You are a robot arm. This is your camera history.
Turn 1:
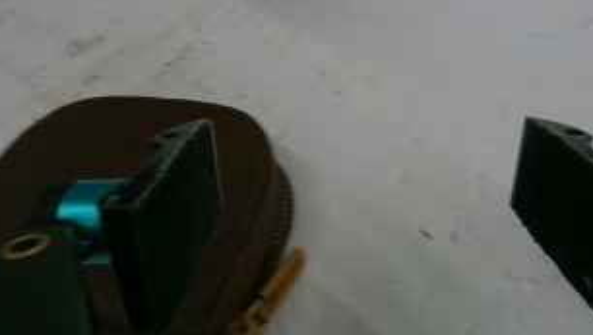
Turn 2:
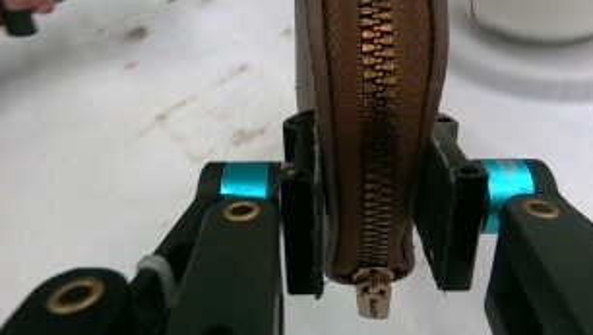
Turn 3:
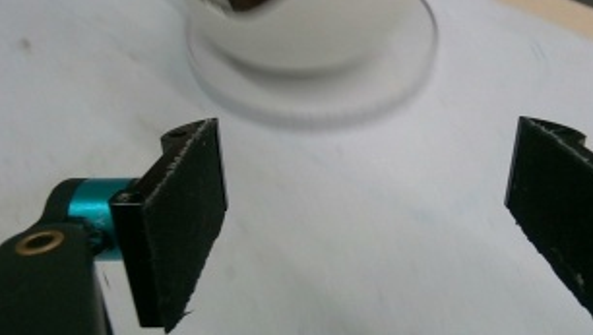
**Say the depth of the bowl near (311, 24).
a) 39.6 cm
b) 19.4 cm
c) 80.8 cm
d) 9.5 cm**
b)

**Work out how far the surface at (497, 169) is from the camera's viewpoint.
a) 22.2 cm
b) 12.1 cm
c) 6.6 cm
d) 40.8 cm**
a)

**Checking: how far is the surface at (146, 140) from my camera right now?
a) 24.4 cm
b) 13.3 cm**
a)

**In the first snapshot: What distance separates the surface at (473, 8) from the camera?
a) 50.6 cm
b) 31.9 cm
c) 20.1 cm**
c)

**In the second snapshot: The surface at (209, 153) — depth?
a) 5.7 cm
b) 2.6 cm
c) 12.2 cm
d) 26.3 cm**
d)

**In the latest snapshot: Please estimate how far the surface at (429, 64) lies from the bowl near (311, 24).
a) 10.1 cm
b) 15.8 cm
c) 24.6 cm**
a)

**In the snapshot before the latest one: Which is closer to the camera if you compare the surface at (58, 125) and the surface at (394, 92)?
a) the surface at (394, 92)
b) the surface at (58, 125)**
a)

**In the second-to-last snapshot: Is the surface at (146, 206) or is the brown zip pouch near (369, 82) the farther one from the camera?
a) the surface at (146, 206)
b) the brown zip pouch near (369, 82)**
a)

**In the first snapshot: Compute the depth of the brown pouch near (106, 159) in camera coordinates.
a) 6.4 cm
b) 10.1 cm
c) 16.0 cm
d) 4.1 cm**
c)

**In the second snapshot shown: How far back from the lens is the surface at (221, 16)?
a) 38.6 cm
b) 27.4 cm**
a)

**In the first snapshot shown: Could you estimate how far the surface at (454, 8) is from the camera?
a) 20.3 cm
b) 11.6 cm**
a)

